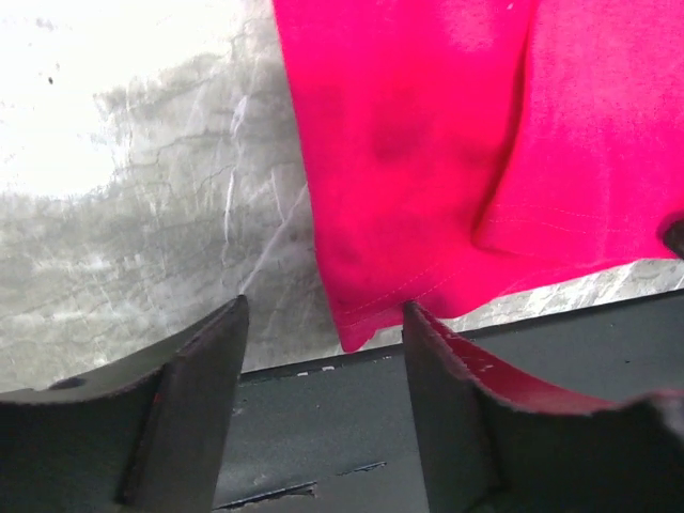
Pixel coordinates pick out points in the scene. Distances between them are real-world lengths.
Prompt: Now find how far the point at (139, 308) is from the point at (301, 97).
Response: They're about 3.5 inches apart.

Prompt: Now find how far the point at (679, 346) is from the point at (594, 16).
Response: They're about 8.3 inches apart.

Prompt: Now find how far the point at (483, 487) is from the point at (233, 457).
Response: They're about 5.4 inches apart.

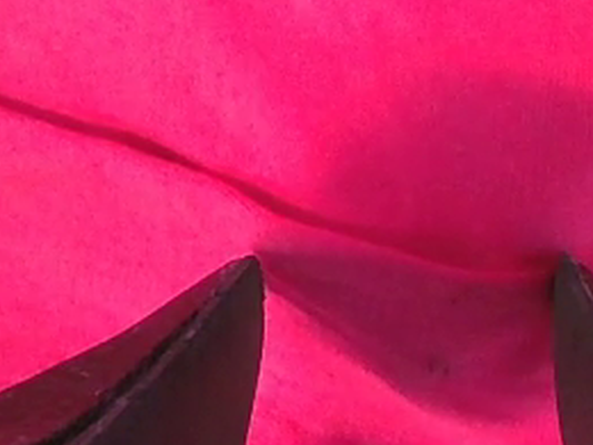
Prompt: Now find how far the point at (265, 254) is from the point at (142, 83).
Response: They're about 1.4 inches apart.

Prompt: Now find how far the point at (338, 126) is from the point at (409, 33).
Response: They're about 0.8 inches apart.

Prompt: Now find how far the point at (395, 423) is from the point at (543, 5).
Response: They're about 3.4 inches apart.

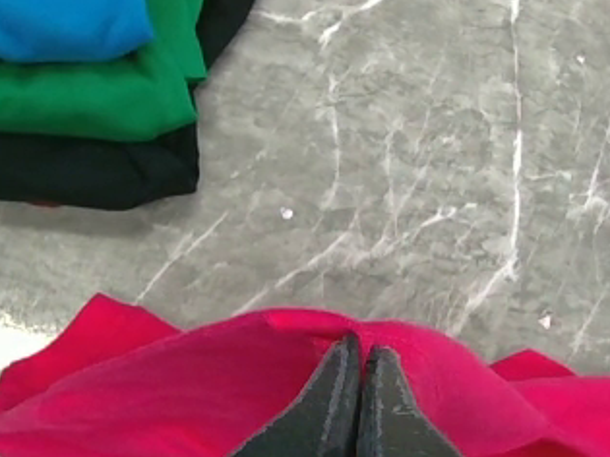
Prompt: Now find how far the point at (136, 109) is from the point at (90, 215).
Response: They're about 3.2 inches apart.

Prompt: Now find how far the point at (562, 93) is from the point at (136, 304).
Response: They're about 12.5 inches apart.

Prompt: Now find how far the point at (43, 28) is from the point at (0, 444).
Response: They're about 6.9 inches apart.

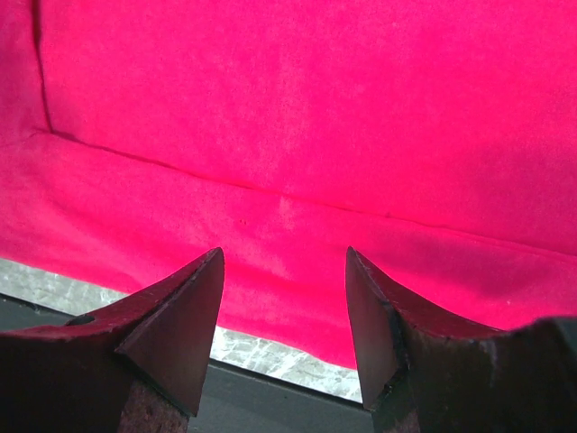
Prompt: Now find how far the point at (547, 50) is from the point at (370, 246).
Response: They're about 4.9 inches apart.

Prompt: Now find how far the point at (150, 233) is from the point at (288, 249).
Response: They're about 3.7 inches apart.

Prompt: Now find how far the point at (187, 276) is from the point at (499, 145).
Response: They're about 6.2 inches apart.

